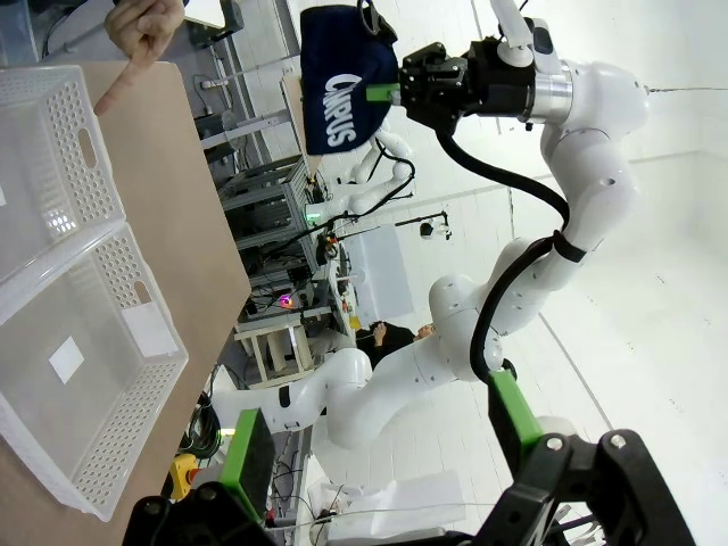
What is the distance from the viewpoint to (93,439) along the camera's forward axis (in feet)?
1.279

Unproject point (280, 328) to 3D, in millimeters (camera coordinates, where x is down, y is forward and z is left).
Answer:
(341, 2862, 595)

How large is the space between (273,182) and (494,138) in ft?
7.910

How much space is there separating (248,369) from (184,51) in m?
2.501

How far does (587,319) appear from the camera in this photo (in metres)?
3.830

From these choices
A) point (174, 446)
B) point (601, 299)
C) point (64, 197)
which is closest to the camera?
point (64, 197)

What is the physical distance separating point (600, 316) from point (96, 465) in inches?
172.55

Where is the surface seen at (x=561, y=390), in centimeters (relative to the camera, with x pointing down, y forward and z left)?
(95.5, 320.1, -169.2)

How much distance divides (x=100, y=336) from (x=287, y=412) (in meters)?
0.511

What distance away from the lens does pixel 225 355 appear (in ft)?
8.478

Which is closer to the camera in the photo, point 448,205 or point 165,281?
point 165,281

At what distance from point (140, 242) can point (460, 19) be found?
12.490 feet

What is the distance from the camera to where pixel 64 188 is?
0.419 m

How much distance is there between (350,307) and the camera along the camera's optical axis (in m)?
2.851

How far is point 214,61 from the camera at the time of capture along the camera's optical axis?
320.8 cm

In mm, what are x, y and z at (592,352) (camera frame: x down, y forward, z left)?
(675, 3426, -2124)

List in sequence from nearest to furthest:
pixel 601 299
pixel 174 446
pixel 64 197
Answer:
pixel 64 197
pixel 174 446
pixel 601 299

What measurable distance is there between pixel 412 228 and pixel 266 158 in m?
1.753

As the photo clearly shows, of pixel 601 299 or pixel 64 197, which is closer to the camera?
pixel 64 197

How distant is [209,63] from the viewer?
10.206ft

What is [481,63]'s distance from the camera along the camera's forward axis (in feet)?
1.273

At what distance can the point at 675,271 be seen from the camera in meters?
3.892
